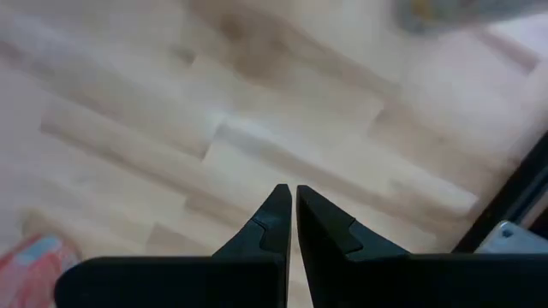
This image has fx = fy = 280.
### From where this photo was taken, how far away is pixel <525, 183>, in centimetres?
25.8 centimetres

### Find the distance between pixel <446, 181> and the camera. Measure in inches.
10.7 inches

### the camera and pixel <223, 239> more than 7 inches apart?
yes

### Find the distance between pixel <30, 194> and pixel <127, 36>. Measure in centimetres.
20.0 centimetres

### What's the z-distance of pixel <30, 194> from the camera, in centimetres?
29.1 centimetres

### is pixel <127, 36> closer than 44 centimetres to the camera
yes

